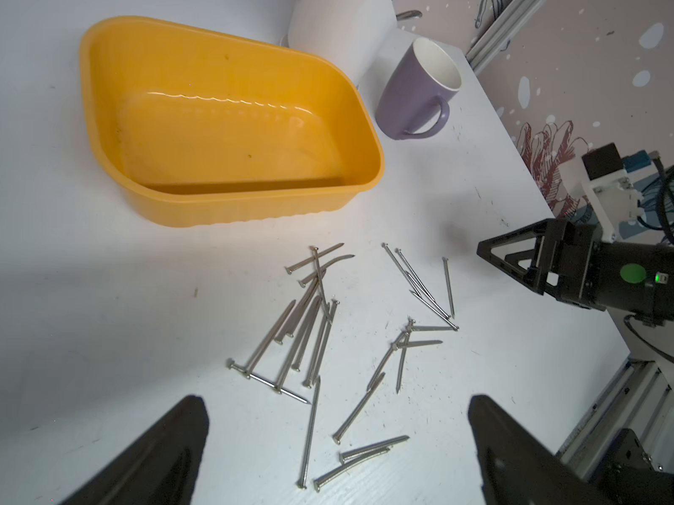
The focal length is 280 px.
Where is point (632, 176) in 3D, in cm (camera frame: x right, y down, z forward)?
(26.2, -6.3, 24.6)

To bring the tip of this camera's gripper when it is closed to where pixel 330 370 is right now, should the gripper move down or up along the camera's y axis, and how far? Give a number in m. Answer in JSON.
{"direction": "down", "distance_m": 0.052}

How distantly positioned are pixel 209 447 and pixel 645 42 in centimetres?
83.7

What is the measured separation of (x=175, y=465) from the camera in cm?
8.2

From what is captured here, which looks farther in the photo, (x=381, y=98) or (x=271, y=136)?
(x=381, y=98)

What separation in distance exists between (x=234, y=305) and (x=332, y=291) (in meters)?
0.10

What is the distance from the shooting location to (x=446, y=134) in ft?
1.65

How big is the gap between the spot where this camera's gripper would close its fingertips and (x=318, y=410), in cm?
16.7

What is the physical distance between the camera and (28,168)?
0.21 meters

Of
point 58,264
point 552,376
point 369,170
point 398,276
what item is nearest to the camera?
point 58,264

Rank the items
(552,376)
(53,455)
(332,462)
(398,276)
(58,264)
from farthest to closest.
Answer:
(552,376) > (398,276) > (332,462) > (58,264) > (53,455)

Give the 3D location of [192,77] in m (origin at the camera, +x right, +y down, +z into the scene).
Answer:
(-0.141, -0.161, 0.276)

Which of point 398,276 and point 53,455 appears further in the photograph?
point 398,276

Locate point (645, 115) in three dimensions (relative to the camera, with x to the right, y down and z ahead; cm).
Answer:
(55.6, -23.0, 49.8)

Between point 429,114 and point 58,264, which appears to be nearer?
point 58,264

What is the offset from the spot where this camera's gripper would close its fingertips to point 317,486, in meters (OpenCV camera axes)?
(-0.016, 0.120, 0.125)

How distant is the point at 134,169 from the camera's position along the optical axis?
0.801ft

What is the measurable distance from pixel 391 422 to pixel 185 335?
0.20 metres

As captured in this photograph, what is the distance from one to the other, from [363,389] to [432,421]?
0.275ft

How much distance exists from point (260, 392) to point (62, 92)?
0.954ft

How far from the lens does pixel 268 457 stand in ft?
0.71

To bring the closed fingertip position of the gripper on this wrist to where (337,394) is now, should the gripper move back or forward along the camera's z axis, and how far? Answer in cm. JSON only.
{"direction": "forward", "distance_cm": 15.9}

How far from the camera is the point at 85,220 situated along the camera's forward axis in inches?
8.56

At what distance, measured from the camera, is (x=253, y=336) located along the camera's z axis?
241mm

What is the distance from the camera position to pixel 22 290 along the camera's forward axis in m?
0.19

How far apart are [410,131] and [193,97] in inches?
11.06

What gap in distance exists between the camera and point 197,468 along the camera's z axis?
0.09 m
